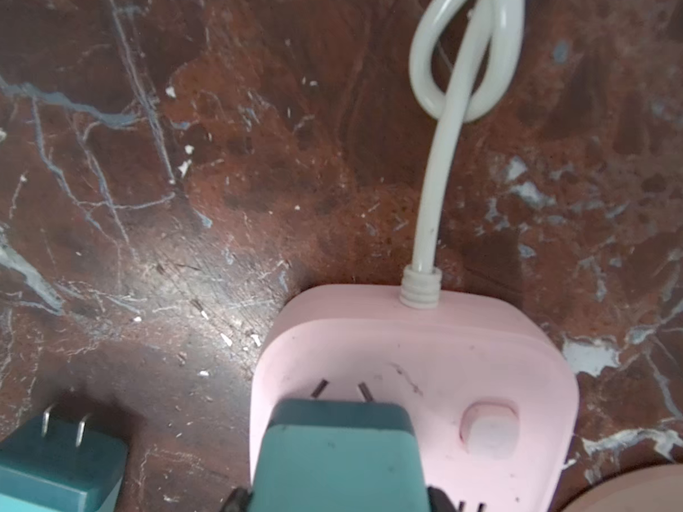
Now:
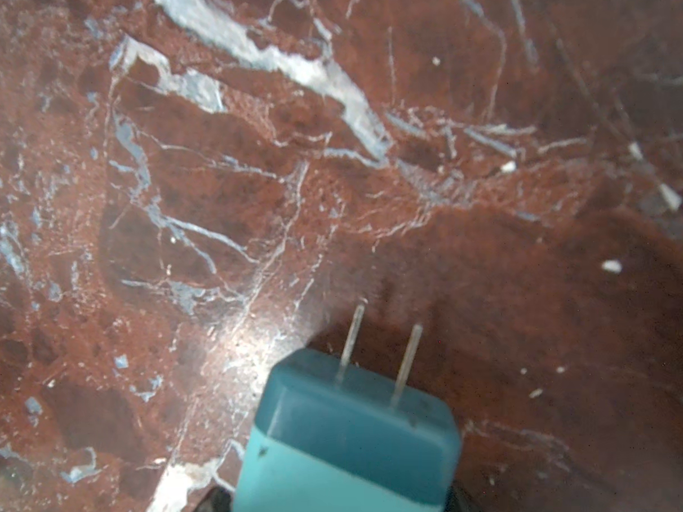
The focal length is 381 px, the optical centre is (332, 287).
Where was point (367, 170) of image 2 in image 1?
[52, 316]
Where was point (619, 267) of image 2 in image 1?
[208, 374]
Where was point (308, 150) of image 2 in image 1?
[8, 301]
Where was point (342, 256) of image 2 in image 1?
[50, 364]
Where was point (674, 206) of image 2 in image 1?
[229, 344]
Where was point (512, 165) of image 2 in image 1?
[139, 319]
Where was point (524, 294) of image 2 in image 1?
[161, 387]
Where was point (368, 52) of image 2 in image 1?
[32, 243]
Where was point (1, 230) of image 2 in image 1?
out of view
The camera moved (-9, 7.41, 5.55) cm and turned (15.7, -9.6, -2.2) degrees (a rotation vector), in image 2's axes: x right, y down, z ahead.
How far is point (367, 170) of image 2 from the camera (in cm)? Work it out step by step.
Same point in image 1: (52, 316)
Lens distortion: small
Without the rotation = (52, 316) rotated by (-15.7, 9.6, 2.2) degrees = (126, 408)
Shift in x = 126 − 367 = -241 px
Pixels from centre = 126 − 332 = -206 px
Depth = (focal length × move right − pixels from centre × move ahead) / shift = (381 × (-9) − (-206) × 5.55) / (-241) = (-3429 − (-1143.3)) / (-241) = -2285.7 / (-241) = 9.5 cm
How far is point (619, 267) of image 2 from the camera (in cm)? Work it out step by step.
Same point in image 1: (208, 374)
Lens distortion: small
Without the rotation = (208, 374) rotated by (-15.7, 9.6, 2.2) degrees = (261, 484)
Shift in x = 261 − 619 = -358 px
Pixels from centre = 261 − 332 = -71 px
Depth = (focal length × move right − pixels from centre × move ahead) / shift = (381 × (-9) − (-71) × 5.55) / (-358) = (-3429 − (-394.05)) / (-358) = -3034.95 / (-358) = 8.5 cm
